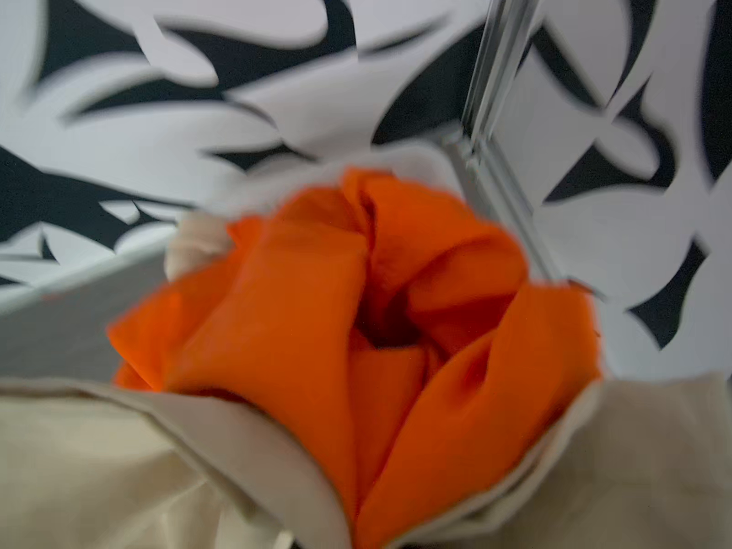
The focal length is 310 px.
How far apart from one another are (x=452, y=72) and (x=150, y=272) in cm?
44.2

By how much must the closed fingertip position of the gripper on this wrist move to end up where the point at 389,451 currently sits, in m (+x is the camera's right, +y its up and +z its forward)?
(0.008, -0.004, 0.009)

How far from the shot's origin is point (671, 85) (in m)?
0.212

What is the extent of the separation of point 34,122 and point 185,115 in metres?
0.112

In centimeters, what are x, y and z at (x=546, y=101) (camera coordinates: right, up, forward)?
(19.0, 17.0, 32.2)

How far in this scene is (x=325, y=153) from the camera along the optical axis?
387 mm

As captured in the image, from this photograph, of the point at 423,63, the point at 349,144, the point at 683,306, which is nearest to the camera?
the point at 683,306

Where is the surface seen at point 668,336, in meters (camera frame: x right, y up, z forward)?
(0.275, -0.052, 0.276)

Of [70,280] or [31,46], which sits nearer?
[31,46]

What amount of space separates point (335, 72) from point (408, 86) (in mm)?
89

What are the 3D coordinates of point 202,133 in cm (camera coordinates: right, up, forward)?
(-16.6, 13.4, 31.6)

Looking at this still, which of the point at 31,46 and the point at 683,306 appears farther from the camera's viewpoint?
the point at 683,306

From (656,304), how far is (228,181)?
46.4 cm

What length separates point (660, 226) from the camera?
0.822 ft

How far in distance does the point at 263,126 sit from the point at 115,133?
0.434 ft

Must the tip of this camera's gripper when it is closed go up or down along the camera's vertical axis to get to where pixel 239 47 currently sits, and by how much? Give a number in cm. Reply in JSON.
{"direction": "up", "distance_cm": 23.1}

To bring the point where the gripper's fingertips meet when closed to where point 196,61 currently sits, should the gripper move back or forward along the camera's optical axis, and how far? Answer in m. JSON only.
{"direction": "forward", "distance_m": 0.167}

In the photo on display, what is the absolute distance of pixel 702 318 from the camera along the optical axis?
0.242 m

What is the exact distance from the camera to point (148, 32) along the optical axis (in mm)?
233

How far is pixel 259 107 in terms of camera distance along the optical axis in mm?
312

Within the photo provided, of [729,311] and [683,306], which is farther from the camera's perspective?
[683,306]

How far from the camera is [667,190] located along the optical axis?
0.237 m

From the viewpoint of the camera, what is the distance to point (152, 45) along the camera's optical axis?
0.241m

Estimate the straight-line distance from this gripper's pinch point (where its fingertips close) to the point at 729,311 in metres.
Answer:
0.297

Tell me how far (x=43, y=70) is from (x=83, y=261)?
261 millimetres

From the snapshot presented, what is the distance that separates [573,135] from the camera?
0.304 m

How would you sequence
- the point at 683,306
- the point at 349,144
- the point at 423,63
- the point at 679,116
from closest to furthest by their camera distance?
the point at 679,116 < the point at 683,306 < the point at 423,63 < the point at 349,144
